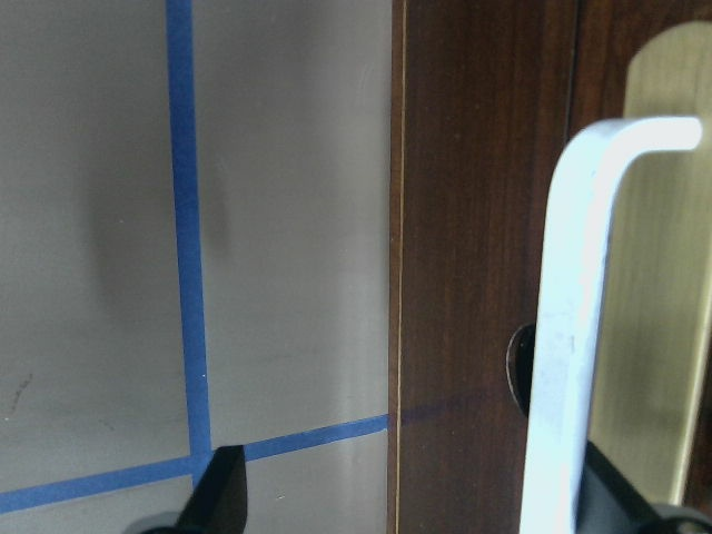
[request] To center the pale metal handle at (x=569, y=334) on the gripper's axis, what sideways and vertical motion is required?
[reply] 36 millimetres to the right, 47 millimetres up
